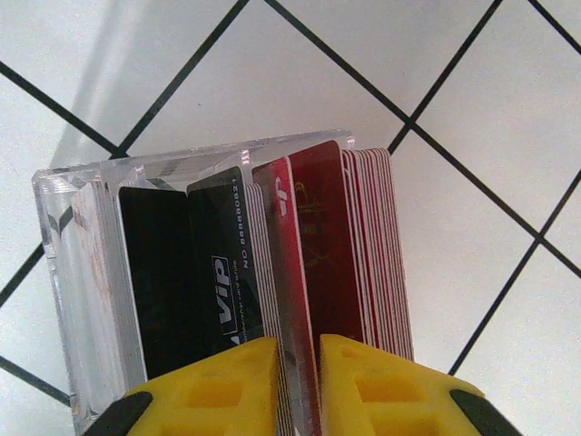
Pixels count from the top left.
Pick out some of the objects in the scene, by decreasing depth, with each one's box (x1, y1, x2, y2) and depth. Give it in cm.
1. black card: [119, 187, 226, 378], 11.8 cm
2. black card: [187, 167, 263, 346], 11.7 cm

